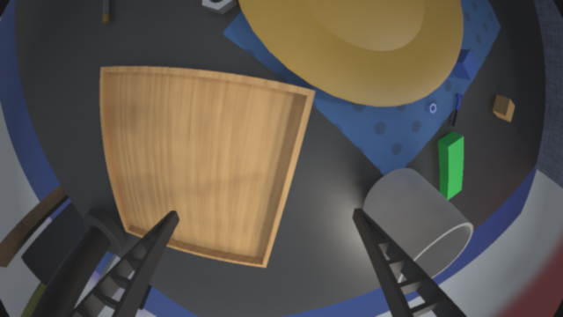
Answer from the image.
### Point (330, 121) — depth?
It's about 0.166 m away.

### Given 0.4 m, is the tray @ (202, 155) nearer the camera than that? Reply YES or NO.
YES

### Report the point-to-point distance between the nut @ (433, 107) and the cube @ (496, 108).
I get 0.150 m.

### How far apart, point to point, are the block @ (450, 164) and the tray @ (202, 155)?
My estimate is 0.272 m.

### Tell me the distance from the viewpoint to the nut @ (433, 107).
Looks like 0.158 m.

### I need to know which is nearer the camera, point (429, 80) or the bolt @ (456, 107).
That would be point (429, 80).

